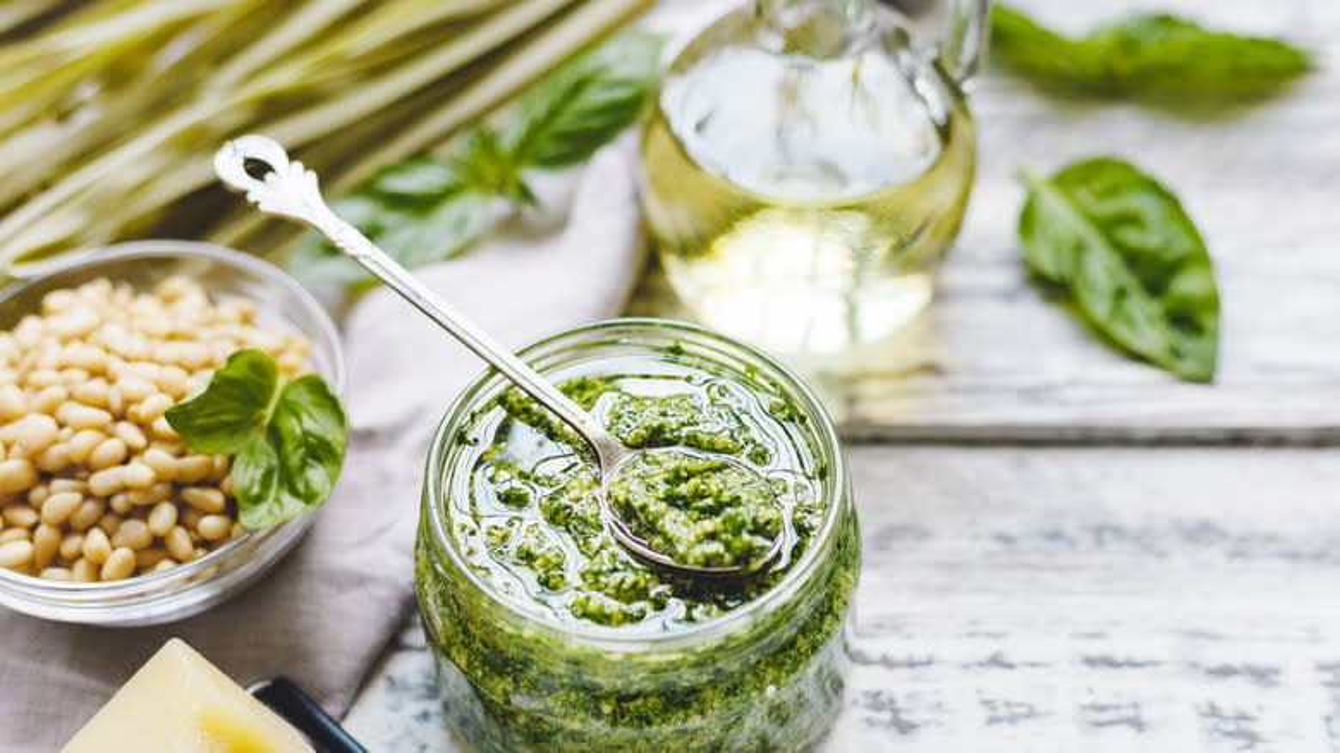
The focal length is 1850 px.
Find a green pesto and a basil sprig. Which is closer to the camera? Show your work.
Green pesto: at (571, 528), depth: about 33.6 cm
Basil sprig: at (490, 162), depth: about 43.9 cm
Depths: 33.6 < 43.9
Closer: green pesto
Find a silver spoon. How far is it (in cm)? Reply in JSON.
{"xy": [339, 232], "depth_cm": 35.2}
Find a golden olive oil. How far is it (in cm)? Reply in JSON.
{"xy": [804, 189], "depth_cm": 39.3}
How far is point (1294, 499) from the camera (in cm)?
40.8
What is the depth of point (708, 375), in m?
0.366
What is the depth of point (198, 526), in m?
0.363
